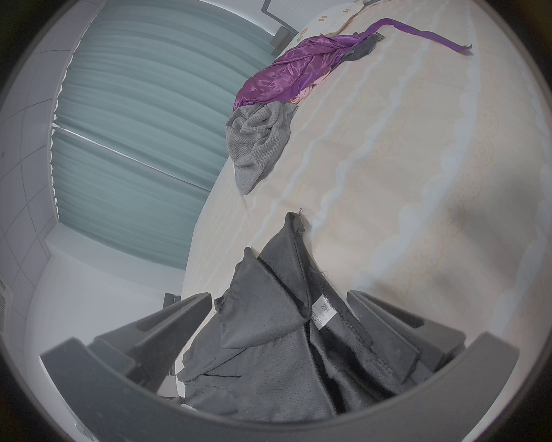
checking depth order, pixel (164, 169) or pixel (279, 162) nearer the camera? pixel (279, 162)
Say which is more distant from the camera: pixel (205, 218) or pixel (159, 211). pixel (159, 211)
What's the distance to pixel (249, 146) from the camera position? 29.7 centimeters
Which one is closer up, pixel (344, 292) or pixel (194, 326)? pixel (194, 326)
Please give distance of pixel (159, 211) from pixel (205, 218). 132.2 centimeters
